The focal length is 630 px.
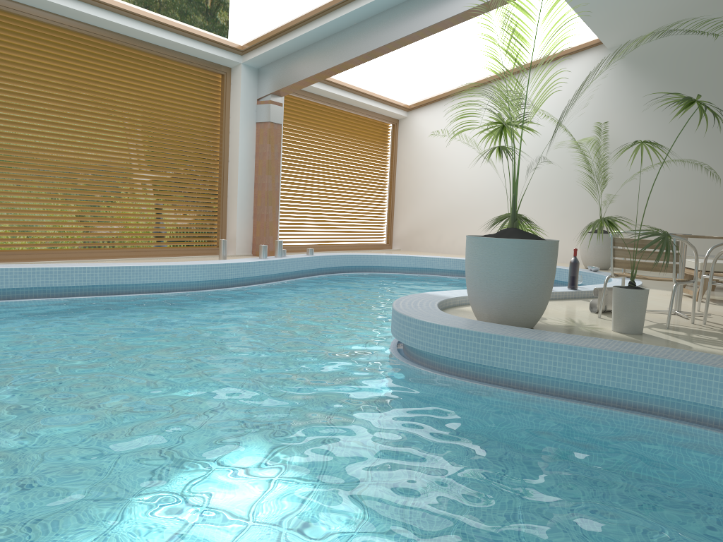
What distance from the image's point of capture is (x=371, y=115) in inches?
532

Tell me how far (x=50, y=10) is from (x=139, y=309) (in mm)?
4070

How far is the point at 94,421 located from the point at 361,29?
7571 millimetres

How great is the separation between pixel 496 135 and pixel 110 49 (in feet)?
18.6

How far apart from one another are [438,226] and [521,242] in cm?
987

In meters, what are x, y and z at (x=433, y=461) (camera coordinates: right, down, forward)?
(0.30, 0.80, 2.61)

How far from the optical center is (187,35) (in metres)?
8.91

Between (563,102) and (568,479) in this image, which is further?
(563,102)

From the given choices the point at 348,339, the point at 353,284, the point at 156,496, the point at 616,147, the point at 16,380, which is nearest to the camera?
the point at 156,496

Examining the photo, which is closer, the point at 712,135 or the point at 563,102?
the point at 712,135

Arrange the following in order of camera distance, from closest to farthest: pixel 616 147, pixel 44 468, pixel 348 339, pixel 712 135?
pixel 44 468 → pixel 348 339 → pixel 712 135 → pixel 616 147

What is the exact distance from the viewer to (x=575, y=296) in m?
6.52

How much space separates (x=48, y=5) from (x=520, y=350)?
22.7 ft

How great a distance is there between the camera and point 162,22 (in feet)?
27.7

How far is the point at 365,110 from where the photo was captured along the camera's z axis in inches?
523

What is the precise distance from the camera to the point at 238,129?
32.8 feet

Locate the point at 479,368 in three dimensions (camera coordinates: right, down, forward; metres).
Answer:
(0.75, 0.62, 3.98)

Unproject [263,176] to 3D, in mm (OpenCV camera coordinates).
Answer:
(-1613, -1543, 10252)

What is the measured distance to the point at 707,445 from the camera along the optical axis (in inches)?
117

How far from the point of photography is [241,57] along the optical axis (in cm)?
986

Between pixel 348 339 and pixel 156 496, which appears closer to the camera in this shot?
pixel 156 496

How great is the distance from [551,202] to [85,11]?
8938 millimetres

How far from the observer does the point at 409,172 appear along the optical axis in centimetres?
1437
